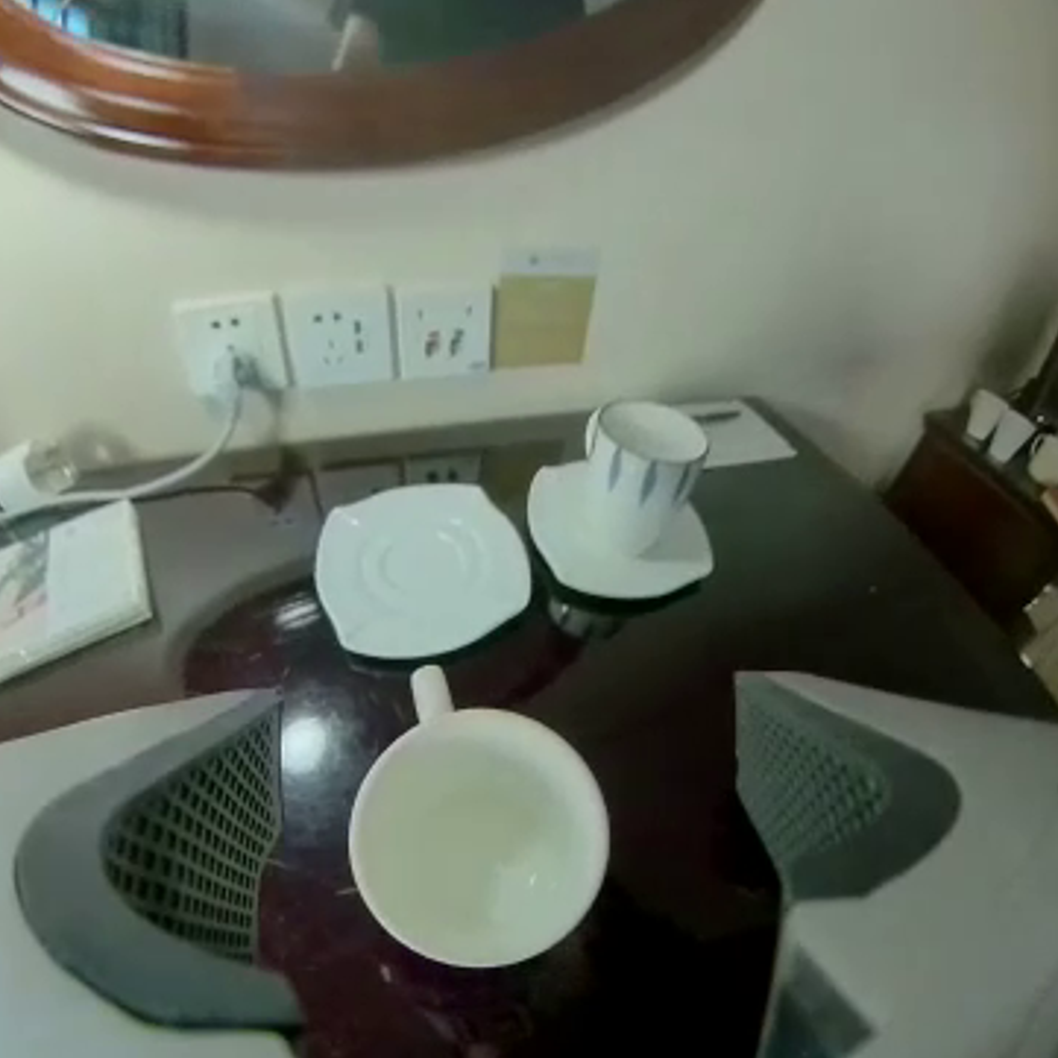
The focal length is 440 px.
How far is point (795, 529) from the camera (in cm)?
37.0
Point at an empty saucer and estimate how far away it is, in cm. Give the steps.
Location: (423, 567)
Opposite edges: (321, 605), (521, 538)
Size in the image = sqrt((521 - 321)^2 + (605 - 538)^2) = 211 px
Actual size: about 14.5 cm
Depth = focal length * actual size / size in the image = 440 * 14.5 / 211 = 30.2 cm
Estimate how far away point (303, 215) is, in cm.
30.4
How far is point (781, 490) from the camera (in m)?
0.41
